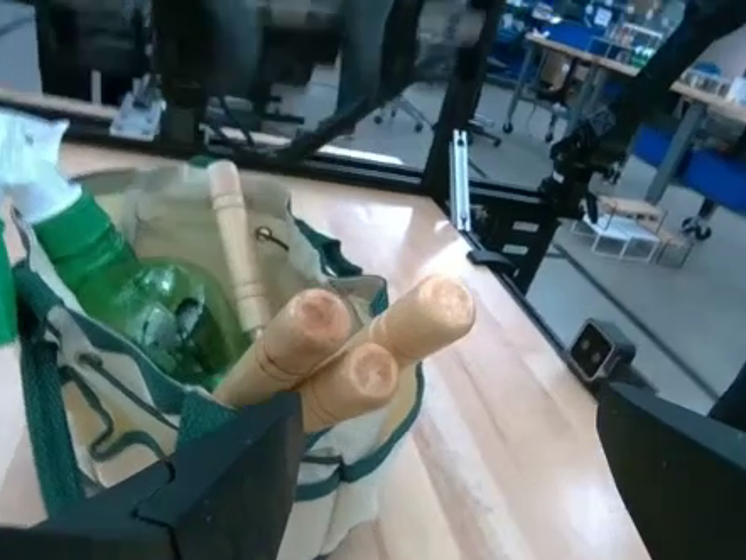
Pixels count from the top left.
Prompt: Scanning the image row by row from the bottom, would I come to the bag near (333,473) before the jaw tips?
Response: Yes.

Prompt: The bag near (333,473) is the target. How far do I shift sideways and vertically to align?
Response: 0.033 m left, 0.071 m down.

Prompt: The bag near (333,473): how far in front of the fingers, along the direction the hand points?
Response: 0.073 m.

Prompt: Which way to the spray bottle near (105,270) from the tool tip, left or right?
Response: Left.

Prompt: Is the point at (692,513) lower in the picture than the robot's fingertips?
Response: Yes.

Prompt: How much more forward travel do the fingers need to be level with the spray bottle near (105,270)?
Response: 0.115 m.

